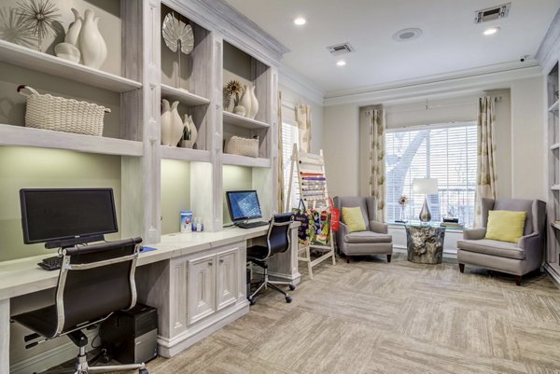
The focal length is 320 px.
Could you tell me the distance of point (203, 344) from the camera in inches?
102

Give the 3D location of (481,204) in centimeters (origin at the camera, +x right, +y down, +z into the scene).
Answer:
(322, 28, 512)

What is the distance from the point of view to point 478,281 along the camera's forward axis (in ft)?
13.9

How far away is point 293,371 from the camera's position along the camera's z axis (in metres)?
2.22

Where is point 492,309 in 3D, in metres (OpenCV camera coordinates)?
(2.20, 1.26, 3.31)

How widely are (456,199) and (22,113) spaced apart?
5.92 m

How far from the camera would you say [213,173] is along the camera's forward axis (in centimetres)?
318

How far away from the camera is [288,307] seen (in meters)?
3.35

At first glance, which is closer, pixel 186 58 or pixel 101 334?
pixel 101 334

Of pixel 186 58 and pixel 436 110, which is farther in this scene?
pixel 436 110

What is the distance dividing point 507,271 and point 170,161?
4.31 metres

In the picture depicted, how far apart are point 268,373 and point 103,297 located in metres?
1.19

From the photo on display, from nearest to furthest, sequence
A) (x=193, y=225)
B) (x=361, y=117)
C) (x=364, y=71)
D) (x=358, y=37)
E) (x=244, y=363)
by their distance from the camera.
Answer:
(x=244, y=363) → (x=193, y=225) → (x=358, y=37) → (x=364, y=71) → (x=361, y=117)

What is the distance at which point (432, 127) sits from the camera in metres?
5.73

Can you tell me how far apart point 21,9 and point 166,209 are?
70.3 inches

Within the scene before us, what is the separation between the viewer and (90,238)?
2.16m

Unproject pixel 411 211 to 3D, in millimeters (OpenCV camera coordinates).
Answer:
(2441, 452, 5953)

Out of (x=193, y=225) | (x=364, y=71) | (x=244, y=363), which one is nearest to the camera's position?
(x=244, y=363)

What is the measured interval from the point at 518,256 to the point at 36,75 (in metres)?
5.23

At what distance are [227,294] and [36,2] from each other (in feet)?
8.58

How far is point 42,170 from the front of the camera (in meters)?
2.16

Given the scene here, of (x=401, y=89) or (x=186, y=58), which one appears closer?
(x=186, y=58)

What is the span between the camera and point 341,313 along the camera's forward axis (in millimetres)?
3195
